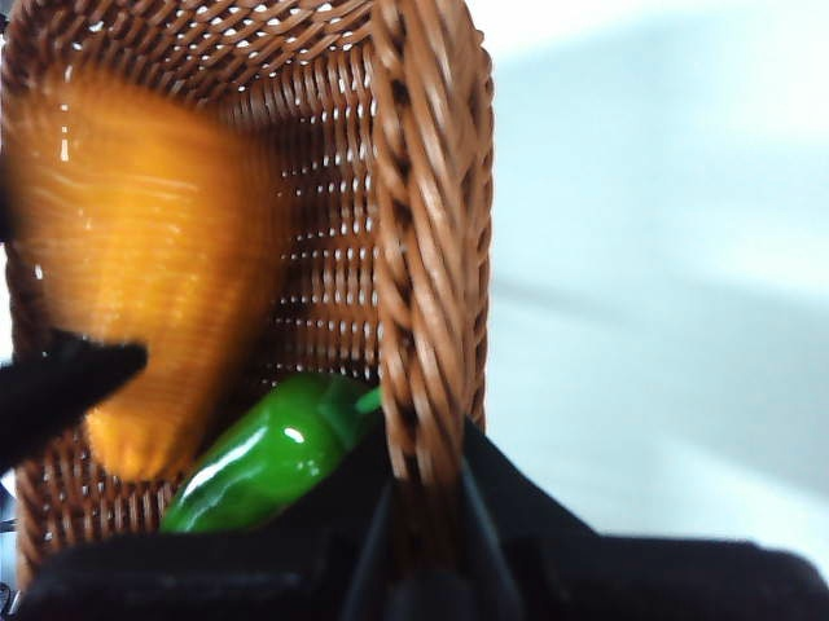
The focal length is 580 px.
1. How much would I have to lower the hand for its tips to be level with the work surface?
16 cm
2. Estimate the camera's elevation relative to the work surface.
27 cm
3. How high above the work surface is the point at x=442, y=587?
19 cm
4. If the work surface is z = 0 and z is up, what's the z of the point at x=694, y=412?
0 cm
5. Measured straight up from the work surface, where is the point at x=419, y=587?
19 cm
